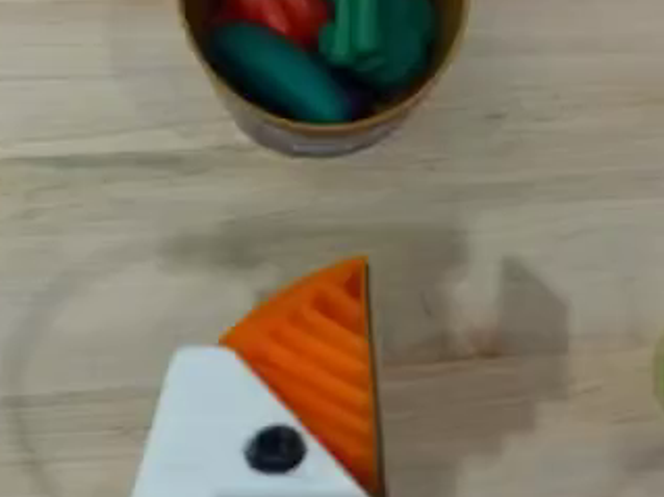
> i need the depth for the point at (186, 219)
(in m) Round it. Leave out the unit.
0.42
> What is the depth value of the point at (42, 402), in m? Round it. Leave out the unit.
0.44
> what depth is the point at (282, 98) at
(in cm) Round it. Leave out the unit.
33
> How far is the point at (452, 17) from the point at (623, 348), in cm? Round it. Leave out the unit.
25
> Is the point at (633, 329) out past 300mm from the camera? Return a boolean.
true
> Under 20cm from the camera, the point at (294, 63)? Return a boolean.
false
